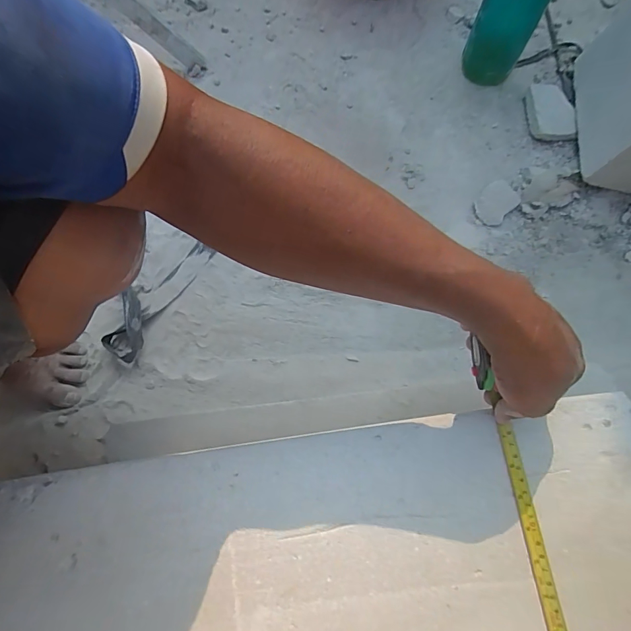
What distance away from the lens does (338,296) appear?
61.8 centimetres

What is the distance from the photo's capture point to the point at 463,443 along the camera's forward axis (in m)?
0.358

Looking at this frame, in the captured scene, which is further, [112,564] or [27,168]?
[112,564]

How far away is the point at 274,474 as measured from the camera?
35.5cm

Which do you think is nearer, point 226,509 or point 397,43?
point 226,509

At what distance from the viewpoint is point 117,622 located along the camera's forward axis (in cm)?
32.9

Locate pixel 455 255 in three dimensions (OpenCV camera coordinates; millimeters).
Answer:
(87, -38, 246)

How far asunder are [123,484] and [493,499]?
1.081 feet

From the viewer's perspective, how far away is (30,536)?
0.346m

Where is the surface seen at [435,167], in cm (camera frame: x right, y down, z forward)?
(20.8, -25.4, 68.2)

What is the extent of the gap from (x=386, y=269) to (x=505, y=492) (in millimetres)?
242

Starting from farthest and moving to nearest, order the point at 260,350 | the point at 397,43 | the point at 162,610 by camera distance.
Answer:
the point at 397,43, the point at 260,350, the point at 162,610

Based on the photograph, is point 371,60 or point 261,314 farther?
point 371,60

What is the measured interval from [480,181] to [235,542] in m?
0.637

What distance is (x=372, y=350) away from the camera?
592mm

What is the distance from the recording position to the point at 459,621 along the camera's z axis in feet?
1.059

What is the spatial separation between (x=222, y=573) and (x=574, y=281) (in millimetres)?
627

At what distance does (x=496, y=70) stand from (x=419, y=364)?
57.5 cm

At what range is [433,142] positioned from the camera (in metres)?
0.694

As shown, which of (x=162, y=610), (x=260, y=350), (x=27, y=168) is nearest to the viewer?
(x=27, y=168)

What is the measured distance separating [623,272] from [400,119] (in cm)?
44.3

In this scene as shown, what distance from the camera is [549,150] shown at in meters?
0.689

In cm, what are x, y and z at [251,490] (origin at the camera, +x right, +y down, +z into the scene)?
(-5.7, 15.6, 35.2)
